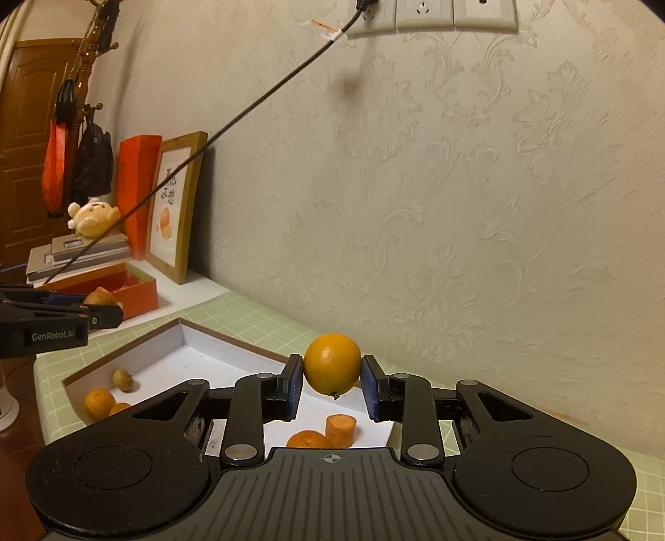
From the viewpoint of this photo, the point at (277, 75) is 18.6 inches away.
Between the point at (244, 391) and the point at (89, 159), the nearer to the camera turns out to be the point at (244, 391).
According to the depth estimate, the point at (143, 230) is 30.3 inches from the camera.
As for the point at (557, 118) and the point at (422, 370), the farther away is the point at (422, 370).
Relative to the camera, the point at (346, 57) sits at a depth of 15.3 inches.
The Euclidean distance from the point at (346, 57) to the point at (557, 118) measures 12.6 inches.
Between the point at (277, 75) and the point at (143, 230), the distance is 23.0 inches.
